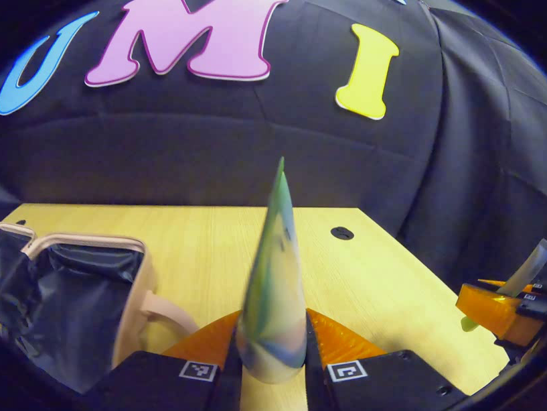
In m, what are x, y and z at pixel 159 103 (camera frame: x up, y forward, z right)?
(0.215, 0.313, -0.208)

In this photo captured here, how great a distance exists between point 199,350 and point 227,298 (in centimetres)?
20.3

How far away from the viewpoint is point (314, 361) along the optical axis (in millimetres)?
68

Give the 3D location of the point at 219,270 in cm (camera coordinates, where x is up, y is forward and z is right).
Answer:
(-11.6, 31.7, -8.5)

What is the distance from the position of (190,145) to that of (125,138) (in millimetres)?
141

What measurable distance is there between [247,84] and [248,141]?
0.132 meters

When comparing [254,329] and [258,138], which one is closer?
[254,329]

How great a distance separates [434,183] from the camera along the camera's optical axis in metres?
0.557

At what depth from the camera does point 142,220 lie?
408 millimetres

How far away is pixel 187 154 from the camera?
1.310ft

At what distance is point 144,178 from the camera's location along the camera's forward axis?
0.407 metres

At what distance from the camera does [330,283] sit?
31.3 centimetres

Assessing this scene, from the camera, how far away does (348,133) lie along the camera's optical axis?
453mm

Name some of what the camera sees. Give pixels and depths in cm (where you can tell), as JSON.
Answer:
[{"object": "wooden table", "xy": [181, 236], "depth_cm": 38.4}, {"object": "suitcase", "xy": [61, 296]}]

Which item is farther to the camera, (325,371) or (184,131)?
(184,131)

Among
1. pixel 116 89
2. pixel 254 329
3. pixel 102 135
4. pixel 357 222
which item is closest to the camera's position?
pixel 254 329

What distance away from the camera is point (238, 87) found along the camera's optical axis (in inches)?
13.37

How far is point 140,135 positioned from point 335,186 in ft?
1.548
